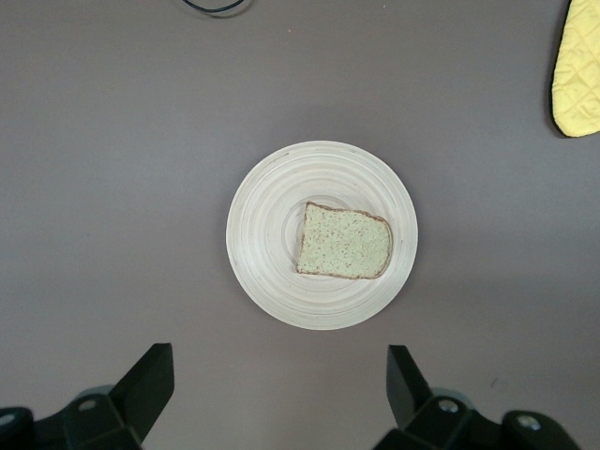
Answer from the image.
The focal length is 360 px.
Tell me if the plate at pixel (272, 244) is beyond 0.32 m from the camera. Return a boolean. true
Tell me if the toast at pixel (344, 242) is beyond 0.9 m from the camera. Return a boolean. false
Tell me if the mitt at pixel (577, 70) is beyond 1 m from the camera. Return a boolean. false
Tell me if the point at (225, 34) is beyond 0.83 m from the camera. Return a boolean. false
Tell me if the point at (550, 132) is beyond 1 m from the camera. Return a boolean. false
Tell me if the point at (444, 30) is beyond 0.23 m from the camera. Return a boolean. true
